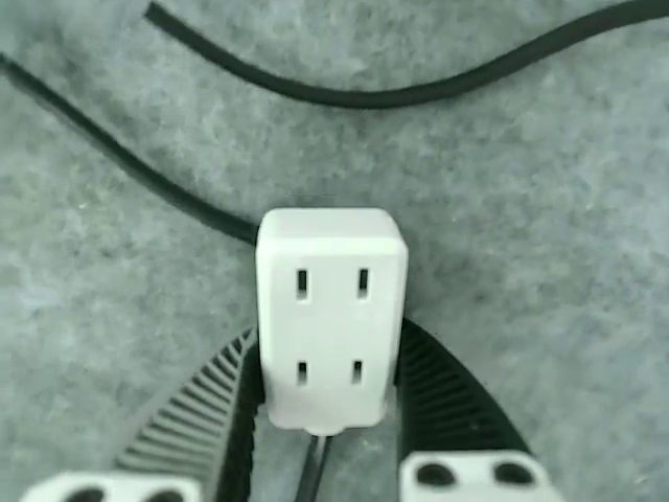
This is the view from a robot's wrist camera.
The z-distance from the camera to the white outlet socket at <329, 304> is 10 centimeters.
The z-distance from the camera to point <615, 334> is 13 centimeters.
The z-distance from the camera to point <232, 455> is 8 centimeters.
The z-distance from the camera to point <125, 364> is 12 centimeters.
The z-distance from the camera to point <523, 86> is 12 centimeters.
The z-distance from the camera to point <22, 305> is 11 centimeters.
